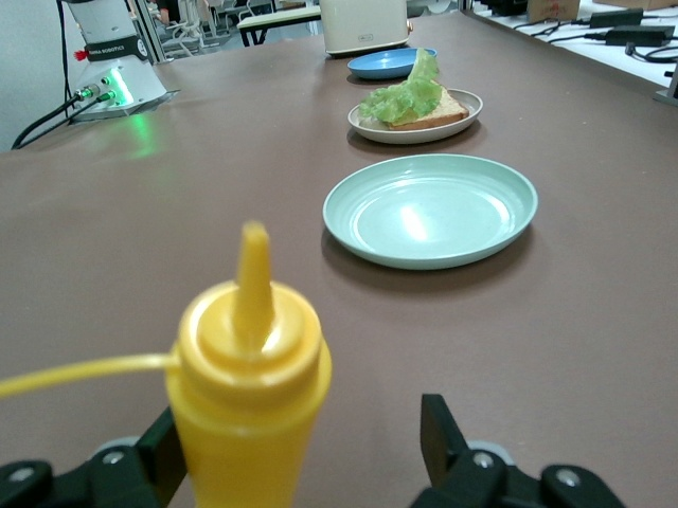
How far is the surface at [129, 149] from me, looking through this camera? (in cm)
About 73.5 cm.
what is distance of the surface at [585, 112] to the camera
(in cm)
About 57.6 cm.
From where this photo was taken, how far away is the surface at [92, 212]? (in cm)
About 54.3 cm.
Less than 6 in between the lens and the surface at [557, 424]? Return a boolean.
False
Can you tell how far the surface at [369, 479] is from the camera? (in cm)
About 21.5 cm.
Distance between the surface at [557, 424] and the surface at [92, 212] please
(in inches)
About 22.6 in.
